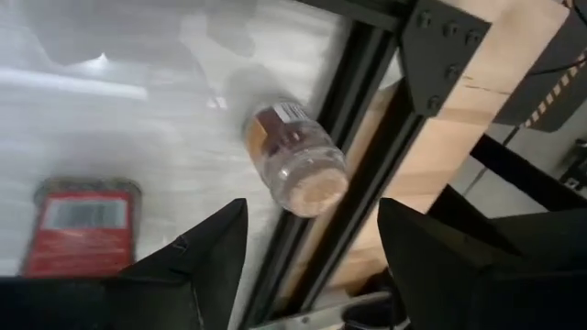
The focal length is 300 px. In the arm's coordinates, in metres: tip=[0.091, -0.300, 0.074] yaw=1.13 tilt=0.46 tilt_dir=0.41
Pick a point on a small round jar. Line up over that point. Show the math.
Small round jar: pixel (293, 158)
Going straight down, the gripper lands at: (292, 167)
Offset right in the picture: about 0.002 m
Offset up in the picture: about 0.002 m
Picture right, in the arm's axes = (cos(yaw), sin(yaw)) = (cos(1.13), sin(1.13)) = (0.427, 0.904)
Picture up, in the arm's axes = (-sin(yaw), cos(yaw)) = (-0.904, 0.427)
Move = offset right * picture right + offset up * picture up = 0.002 * (0.427, 0.904) + 0.002 * (-0.904, 0.427) = (-0.001, 0.003) m
New position = tip + move = (0.091, -0.300) + (-0.001, 0.003) = (0.090, -0.297) m
Distance to move = sqrt((-0.001)^2 + 0.003^2) = 0.003 m
Lined up before moving (within 0.02 m)? 0.003 < 0.02, so yes
